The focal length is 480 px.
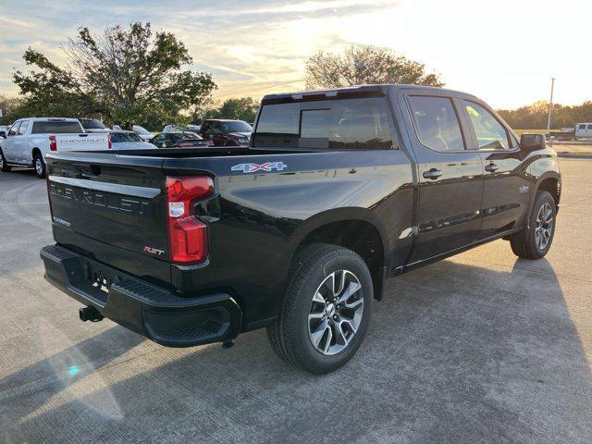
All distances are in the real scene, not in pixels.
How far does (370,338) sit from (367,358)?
0.33m

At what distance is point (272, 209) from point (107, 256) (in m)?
1.10

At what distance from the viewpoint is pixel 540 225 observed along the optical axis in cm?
565

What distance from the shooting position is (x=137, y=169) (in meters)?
2.55

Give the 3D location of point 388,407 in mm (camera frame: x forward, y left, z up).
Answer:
(2758, -534, -1066)

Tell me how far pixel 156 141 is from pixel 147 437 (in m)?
21.6

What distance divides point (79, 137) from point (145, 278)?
41.7 feet

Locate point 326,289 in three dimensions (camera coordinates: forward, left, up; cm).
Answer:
(309, -19, -43)

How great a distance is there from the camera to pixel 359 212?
320cm

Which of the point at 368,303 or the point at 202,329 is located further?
the point at 368,303

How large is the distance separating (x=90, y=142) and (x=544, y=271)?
1260 centimetres

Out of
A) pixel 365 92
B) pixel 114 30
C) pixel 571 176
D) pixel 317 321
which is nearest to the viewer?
pixel 317 321

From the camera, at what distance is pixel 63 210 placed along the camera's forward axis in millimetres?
3395

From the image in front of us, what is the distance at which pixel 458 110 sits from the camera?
4320mm

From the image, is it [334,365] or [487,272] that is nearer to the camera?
[334,365]

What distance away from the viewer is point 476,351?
3.43m

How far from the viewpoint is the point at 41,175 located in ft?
50.2

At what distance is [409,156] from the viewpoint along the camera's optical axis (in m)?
3.62

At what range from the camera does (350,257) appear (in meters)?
3.14

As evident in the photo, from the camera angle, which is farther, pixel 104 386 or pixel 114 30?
pixel 114 30

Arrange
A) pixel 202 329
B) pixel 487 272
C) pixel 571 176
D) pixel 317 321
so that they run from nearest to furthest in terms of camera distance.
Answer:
1. pixel 202 329
2. pixel 317 321
3. pixel 487 272
4. pixel 571 176

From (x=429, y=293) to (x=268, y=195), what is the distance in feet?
8.39

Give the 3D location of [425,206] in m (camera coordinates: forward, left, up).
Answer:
(3.78, -1.02, 0.12)
